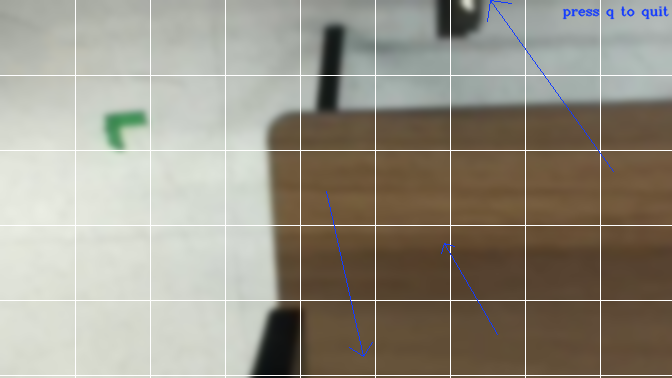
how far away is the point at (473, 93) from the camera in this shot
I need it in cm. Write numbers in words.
One hundred twenty-three centimetres

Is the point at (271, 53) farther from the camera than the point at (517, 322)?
Yes

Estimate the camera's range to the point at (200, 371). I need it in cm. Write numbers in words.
One hundred forty-two centimetres

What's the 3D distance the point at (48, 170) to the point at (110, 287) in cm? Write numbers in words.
Twenty-four centimetres

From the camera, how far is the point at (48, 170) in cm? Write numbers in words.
One hundred forty centimetres

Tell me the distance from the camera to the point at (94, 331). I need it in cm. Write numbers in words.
One hundred forty-four centimetres

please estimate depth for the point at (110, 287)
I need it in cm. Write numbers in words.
One hundred forty-two centimetres

